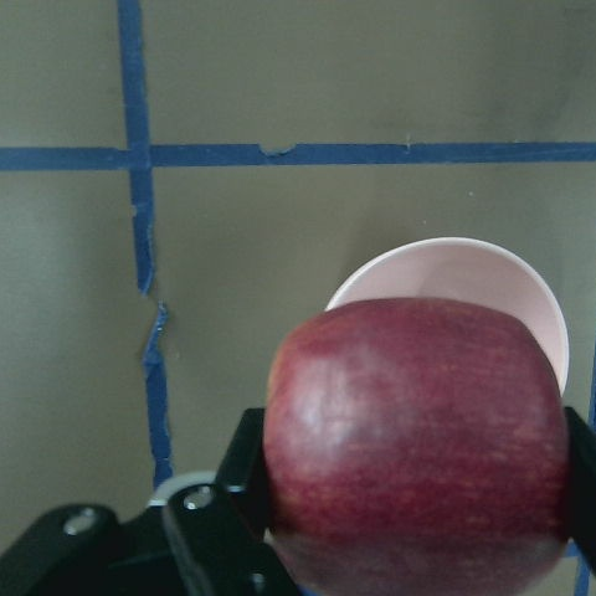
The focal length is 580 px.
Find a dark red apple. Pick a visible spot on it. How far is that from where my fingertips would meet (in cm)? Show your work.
Where the fingertips would meet: pixel (408, 436), depth ≈ 15.9 cm
Dark red apple: pixel (419, 441), depth ≈ 11.7 cm
Ahead = object depth - fingertip depth = 11.7 - 15.9 = -4.2 cm
Right of the fingertips ≈ -0.1 cm
Down from the fingertips ≈ -0.9 cm
Total distance = √(ahead² + right² + down²) = √((-4.2)² + (-0.1)² + (-0.9)²) = 4.3 cm
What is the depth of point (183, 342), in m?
0.284
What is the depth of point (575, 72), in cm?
29.6
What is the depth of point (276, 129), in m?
0.272
